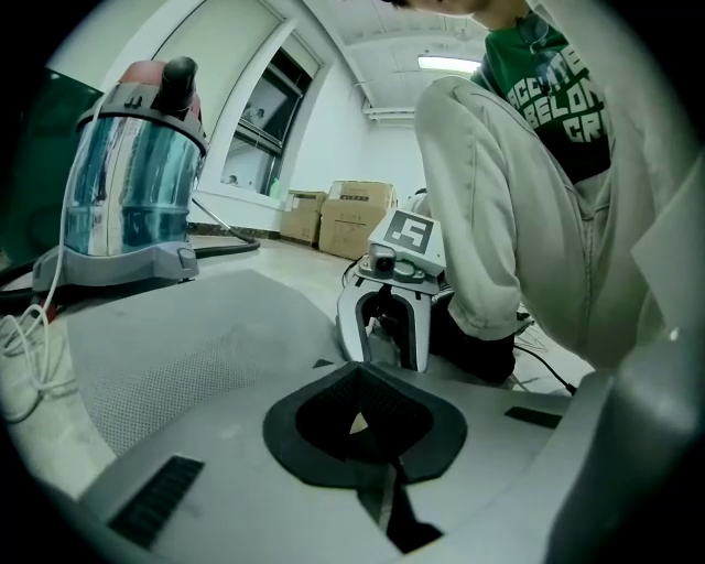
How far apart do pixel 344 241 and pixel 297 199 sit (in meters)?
0.651

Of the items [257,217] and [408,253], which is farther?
[257,217]

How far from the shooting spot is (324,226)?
4.447 ft

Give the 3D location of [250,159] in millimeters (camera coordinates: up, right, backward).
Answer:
(1302, -1110, -1354)

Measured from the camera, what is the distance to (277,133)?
139.4 centimetres

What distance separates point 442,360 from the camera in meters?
0.246

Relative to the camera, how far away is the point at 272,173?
1588 millimetres

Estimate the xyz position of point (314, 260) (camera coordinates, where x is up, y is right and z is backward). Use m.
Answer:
(0.122, -0.233, -0.924)

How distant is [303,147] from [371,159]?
1507 millimetres

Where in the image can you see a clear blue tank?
(132, 198)

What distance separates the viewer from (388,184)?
1132 millimetres

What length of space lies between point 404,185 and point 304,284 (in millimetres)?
2651

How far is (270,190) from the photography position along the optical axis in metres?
1.626

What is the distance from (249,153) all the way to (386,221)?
2050 mm

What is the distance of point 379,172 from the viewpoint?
2.513 metres

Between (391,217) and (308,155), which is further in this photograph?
(308,155)

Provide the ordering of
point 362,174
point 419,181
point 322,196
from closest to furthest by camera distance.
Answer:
point 322,196, point 419,181, point 362,174

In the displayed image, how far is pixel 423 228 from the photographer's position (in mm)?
186
